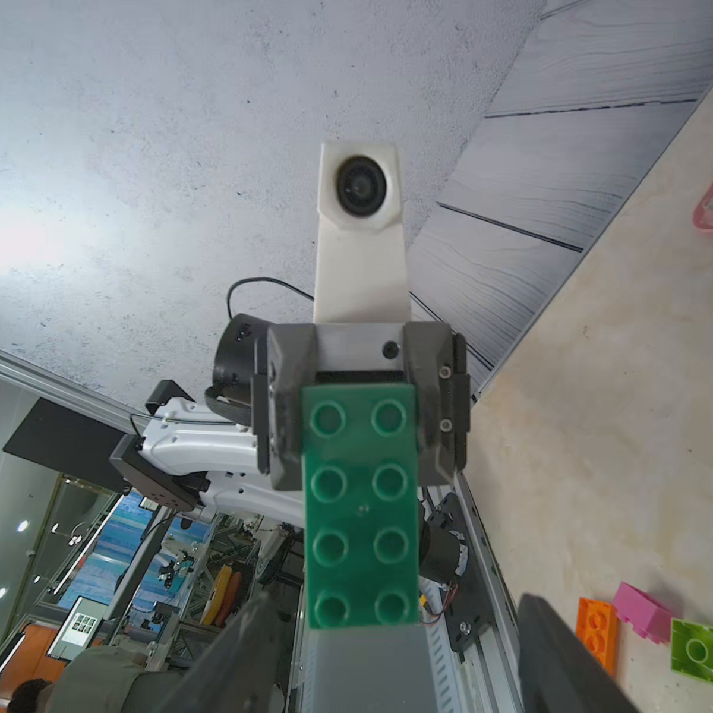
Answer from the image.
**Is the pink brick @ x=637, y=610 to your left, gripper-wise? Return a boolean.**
False

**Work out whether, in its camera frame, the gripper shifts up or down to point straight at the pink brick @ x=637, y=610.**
Down.

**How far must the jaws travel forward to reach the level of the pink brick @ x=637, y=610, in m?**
About 0.135 m.

